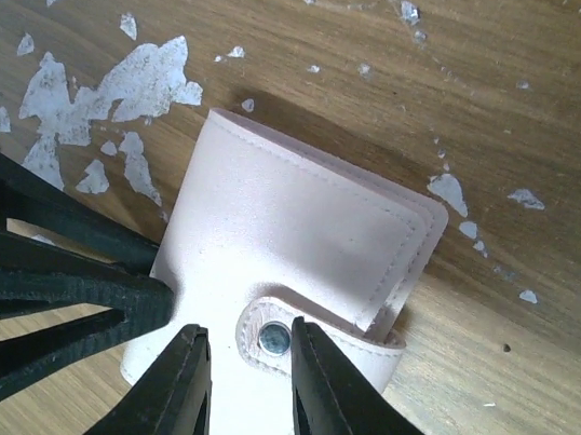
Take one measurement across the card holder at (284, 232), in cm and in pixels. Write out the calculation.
Physical size ≈ 8.5 cm
Edge pixels: (155, 260), (403, 346)
Size in the image = √((403 - 155)² + (346 - 260)²) = 262 px
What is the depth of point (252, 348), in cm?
12.8
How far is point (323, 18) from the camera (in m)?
0.128
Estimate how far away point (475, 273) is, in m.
0.119
